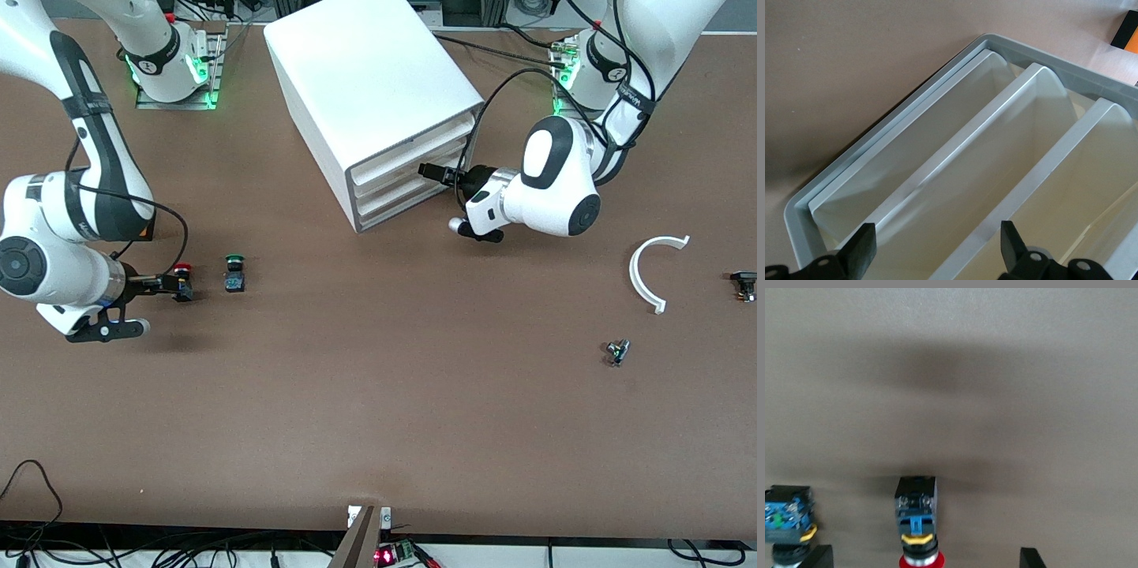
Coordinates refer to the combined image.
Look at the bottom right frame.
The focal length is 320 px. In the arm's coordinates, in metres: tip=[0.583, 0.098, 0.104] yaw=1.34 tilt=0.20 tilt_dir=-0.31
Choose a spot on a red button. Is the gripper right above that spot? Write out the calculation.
Red button: at (918, 524)
Where the gripper would land: (937, 472)
Offset right in the picture ≈ -0.014 m
Offset up in the picture ≈ -0.028 m
Picture right, in the arm's axes = (cos(yaw), sin(yaw)) = (cos(1.34), sin(1.34)) = (0.229, 0.973)
Picture up, in the arm's axes = (-sin(yaw), cos(yaw)) = (-0.973, 0.229)
Move = offset right * picture right + offset up * picture up = -0.014 * (0.229, 0.973) + (-0.028) * (-0.973, 0.229) = (0.024, -0.020) m
Target = tip + move = (0.583, 0.098) + (0.024, -0.020) = (0.607, 0.078) m
Length of the move = sqrt(0.024^2 + (-0.020)^2) = 0.031 m
Lined up (within 0.02 m)? 0.031 >= 0.02, so no
